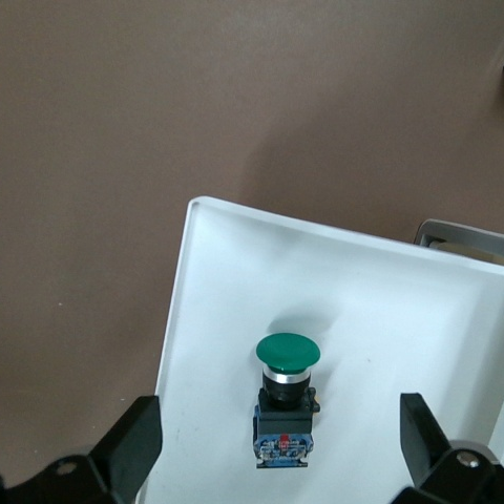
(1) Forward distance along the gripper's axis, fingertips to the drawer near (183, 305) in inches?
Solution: About 3.4 inches
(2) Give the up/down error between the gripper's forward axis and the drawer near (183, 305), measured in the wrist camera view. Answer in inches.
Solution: Up by 0.7 inches
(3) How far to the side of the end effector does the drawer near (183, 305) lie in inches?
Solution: Left by 2.5 inches
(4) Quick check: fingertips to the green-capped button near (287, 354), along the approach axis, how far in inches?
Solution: About 2.8 inches
